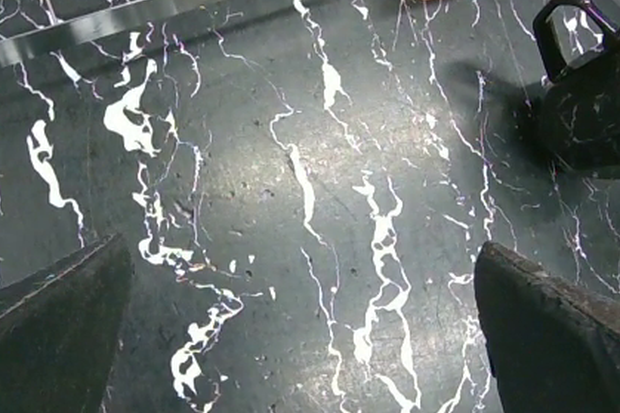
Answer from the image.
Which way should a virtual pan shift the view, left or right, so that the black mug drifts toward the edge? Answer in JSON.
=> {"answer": "left"}
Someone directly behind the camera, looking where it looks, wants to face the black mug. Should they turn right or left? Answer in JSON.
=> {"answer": "right"}
